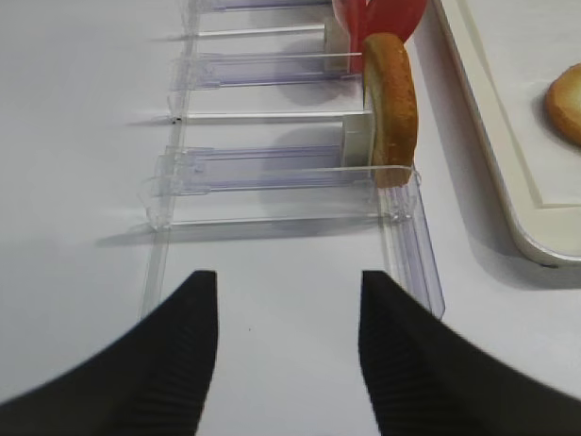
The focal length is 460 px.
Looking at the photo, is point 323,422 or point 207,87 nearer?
point 323,422

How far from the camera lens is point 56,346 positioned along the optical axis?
0.29 m

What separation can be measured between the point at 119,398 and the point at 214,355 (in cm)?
5.4

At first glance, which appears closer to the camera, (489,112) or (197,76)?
(489,112)

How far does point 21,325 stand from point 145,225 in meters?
0.10

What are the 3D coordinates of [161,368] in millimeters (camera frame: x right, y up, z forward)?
(-20, -24, 74)

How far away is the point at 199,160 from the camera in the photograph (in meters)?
0.36

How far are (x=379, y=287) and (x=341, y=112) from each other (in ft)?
0.96

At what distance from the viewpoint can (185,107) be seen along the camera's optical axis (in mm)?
389

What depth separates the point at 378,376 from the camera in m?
0.10

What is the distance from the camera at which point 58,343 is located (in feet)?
0.94

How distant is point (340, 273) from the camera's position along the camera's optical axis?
305 mm

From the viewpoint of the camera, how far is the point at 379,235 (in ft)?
1.04

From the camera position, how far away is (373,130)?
0.964 feet

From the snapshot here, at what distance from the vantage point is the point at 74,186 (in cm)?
35.0

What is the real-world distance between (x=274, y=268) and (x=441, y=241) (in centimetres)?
11.4

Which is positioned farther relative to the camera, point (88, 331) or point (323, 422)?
point (88, 331)

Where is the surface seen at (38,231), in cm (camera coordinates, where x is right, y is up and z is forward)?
(-17.9, -1.0, 33.1)

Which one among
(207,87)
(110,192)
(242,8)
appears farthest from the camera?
(242,8)

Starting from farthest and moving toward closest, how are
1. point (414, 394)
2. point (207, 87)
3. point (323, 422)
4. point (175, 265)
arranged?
point (207, 87)
point (175, 265)
point (323, 422)
point (414, 394)

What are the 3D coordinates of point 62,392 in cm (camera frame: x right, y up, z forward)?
(-3.2, -2.4, 6.6)

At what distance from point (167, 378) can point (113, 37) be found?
44.4 centimetres

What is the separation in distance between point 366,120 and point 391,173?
0.146 ft
